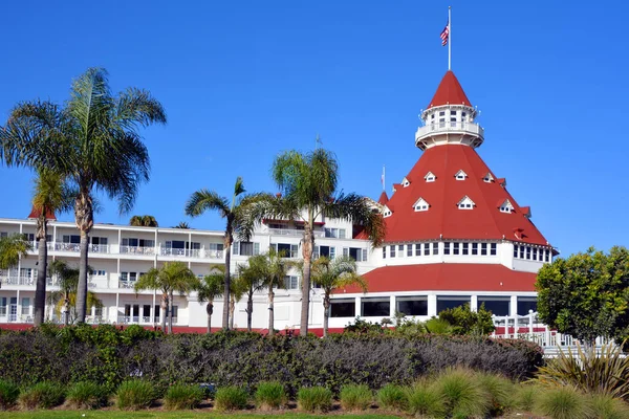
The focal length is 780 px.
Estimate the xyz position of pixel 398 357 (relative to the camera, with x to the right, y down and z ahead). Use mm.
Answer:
(2330, 4096, 21406)

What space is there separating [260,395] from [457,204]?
2068 inches

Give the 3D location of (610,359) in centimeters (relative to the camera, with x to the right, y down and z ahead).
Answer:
(836, 424, 2188)

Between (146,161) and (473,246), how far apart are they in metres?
44.5

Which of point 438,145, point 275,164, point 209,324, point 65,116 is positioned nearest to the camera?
point 65,116

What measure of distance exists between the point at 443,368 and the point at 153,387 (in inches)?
316

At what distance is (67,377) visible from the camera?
20.5 metres

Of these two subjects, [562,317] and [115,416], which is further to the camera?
[562,317]

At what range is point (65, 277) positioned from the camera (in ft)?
191

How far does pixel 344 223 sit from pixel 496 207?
15.7m

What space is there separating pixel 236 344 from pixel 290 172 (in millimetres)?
13028

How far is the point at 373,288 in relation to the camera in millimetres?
65438

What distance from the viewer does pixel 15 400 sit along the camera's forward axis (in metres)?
18.8

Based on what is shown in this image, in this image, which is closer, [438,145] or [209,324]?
[209,324]

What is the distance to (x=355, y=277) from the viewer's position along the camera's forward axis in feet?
189

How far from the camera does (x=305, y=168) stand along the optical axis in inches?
1286

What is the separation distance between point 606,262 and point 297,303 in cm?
3727

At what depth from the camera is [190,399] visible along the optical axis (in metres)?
19.1

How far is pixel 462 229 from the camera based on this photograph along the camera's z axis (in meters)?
67.4

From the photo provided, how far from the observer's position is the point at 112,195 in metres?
28.0

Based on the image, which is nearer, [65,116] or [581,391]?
[581,391]

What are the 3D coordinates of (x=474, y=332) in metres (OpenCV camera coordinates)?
(5.52, 4.25, 26.77)

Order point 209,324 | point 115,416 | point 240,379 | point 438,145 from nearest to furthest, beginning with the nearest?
point 115,416, point 240,379, point 209,324, point 438,145
